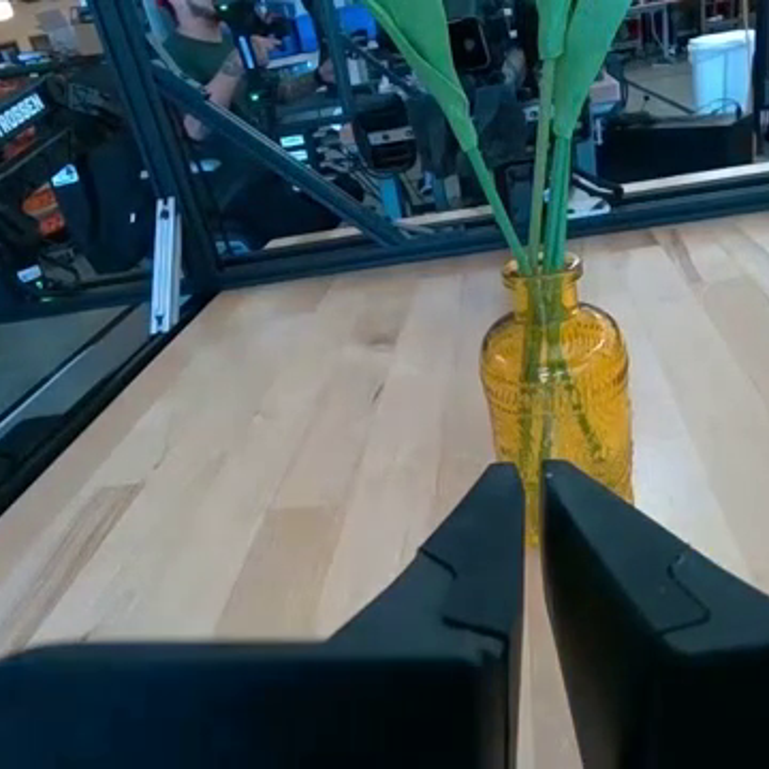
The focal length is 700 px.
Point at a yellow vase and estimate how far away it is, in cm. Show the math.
Position in the image: (554, 353)
Edge pixels: (490, 410), (626, 384)
Size in pixels = sqrt((626 - 490)**2 + (410 - 384)**2) = 138 px
Actual size ~ 5.9 cm
Distance from the camera = focal length * actual size / size in pixels = 700 * 5.9 / 138 = 29.9 cm
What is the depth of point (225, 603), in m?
0.336
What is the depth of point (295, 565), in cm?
35.2
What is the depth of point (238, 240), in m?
0.814
